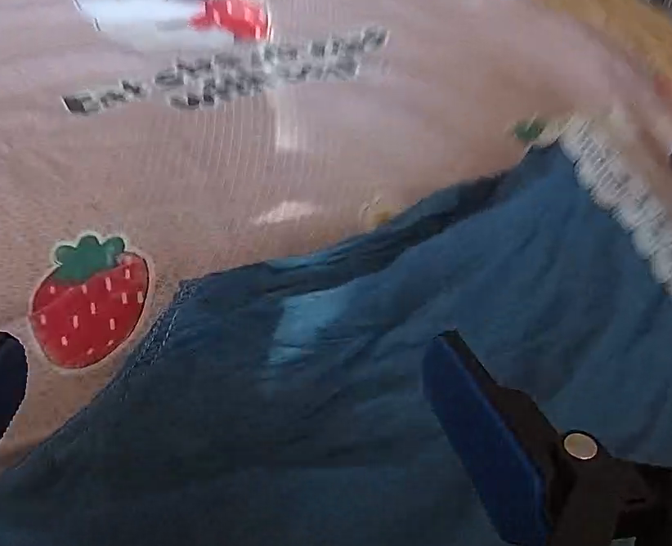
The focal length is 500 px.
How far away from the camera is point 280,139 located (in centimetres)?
28.4

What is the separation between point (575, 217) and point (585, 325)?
0.07 meters

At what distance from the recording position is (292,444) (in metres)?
0.17

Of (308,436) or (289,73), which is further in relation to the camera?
(289,73)

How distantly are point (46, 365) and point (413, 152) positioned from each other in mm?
234

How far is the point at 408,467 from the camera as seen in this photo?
172 millimetres

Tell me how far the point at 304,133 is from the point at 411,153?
6.6 cm

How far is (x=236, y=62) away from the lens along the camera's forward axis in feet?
1.06

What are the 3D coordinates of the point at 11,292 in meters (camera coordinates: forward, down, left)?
(0.191, 0.013, 0.143)

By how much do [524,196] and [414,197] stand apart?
6.2 cm

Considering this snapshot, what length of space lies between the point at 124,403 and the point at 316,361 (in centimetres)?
7.0

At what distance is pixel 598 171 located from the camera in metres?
0.29

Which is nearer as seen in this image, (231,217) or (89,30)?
(231,217)

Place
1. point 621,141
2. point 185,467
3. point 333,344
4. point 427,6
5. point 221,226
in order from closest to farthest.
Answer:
1. point 185,467
2. point 333,344
3. point 221,226
4. point 621,141
5. point 427,6

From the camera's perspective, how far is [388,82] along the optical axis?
0.35m

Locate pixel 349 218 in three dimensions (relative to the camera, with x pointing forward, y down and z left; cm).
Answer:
(25.8, -2.8, -0.7)

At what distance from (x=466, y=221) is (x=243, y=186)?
0.378ft

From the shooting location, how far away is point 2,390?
8.5cm

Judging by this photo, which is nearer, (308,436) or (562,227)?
(308,436)

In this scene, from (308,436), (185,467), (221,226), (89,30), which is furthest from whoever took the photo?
(89,30)

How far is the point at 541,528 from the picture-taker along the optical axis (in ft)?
0.22

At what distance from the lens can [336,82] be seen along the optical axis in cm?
33.3

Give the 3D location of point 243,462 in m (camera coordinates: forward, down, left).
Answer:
(0.156, 0.063, 0.028)
